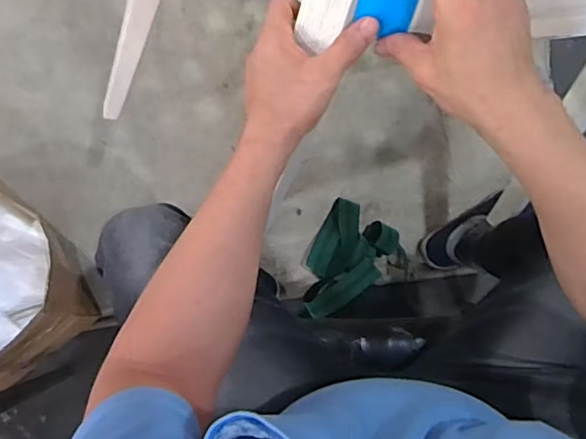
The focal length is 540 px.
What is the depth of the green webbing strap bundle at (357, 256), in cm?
108.8
